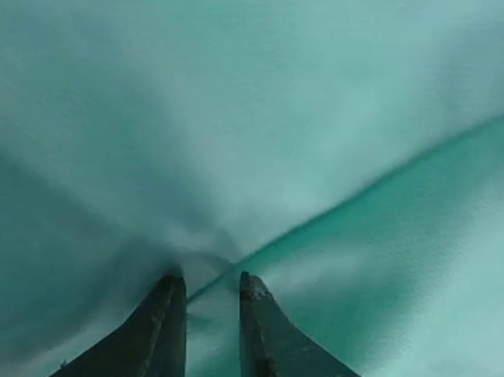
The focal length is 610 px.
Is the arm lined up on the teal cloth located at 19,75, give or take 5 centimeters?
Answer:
nope
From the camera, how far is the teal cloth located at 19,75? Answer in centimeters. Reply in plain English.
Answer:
11 centimeters or so.
